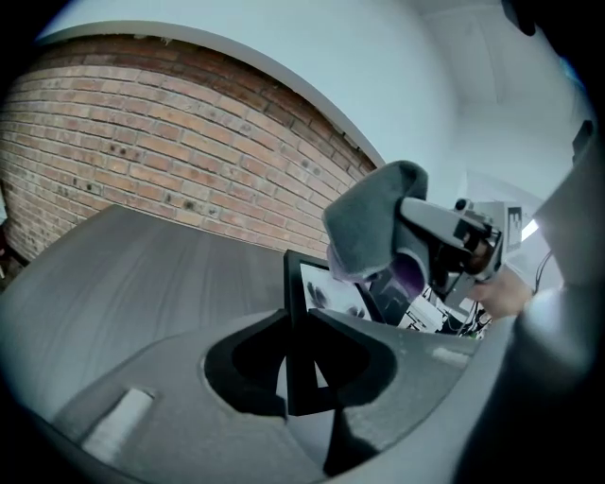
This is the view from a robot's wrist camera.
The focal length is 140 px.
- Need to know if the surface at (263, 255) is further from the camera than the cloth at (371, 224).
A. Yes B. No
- A
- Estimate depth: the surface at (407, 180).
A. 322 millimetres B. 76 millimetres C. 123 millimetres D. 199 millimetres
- C
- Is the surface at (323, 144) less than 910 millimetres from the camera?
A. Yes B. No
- A
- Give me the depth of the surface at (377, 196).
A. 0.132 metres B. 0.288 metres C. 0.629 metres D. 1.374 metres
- A
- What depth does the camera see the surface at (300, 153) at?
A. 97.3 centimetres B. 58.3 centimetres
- B
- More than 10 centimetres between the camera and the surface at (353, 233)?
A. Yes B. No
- A
